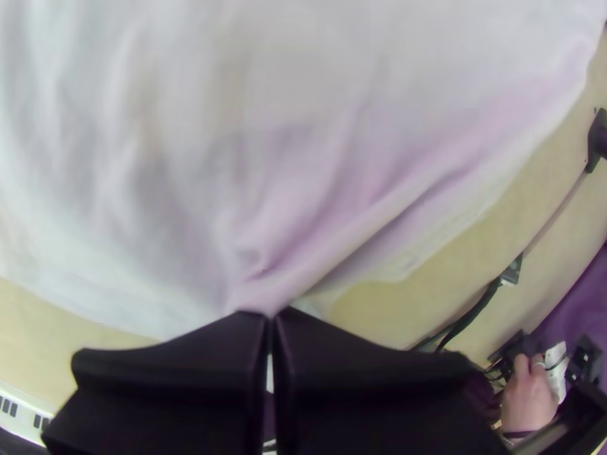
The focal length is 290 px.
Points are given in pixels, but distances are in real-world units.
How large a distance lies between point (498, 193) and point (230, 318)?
15.7 centimetres

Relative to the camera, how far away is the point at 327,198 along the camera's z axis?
11.2 cm

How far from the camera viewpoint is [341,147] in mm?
103

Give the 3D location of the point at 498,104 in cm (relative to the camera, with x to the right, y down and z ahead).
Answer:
(9.6, -5.9, 10.8)

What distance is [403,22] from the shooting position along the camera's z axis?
82mm

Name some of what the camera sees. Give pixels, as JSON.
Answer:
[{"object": "shirt", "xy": [264, 286]}]

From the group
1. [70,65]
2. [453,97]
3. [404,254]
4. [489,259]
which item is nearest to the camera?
[70,65]

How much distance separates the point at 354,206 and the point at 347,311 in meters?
0.08

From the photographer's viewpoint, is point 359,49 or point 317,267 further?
point 317,267

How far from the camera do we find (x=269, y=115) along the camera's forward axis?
0.303ft

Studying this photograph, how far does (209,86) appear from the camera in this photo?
81 millimetres

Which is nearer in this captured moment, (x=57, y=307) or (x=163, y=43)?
(x=163, y=43)

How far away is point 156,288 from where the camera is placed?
11.9cm

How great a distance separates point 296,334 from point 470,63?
0.411 ft

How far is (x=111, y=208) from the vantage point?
0.09 metres

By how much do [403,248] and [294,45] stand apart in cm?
10.4

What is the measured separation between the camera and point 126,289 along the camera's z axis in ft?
0.38

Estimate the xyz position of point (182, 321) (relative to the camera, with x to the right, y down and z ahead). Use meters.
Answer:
(-0.061, 0.048, 0.134)
